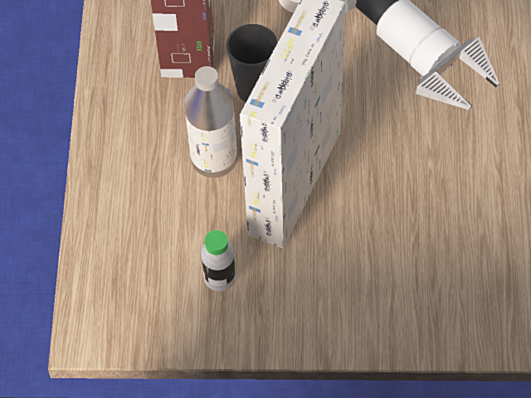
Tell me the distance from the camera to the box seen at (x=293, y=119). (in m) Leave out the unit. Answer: 1.87
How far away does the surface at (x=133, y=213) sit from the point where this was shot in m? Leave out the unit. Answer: 2.11
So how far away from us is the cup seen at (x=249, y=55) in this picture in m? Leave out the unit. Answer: 2.19
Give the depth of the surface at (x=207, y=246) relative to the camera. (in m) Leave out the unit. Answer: 1.97
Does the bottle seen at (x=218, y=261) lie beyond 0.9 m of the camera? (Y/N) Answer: Y
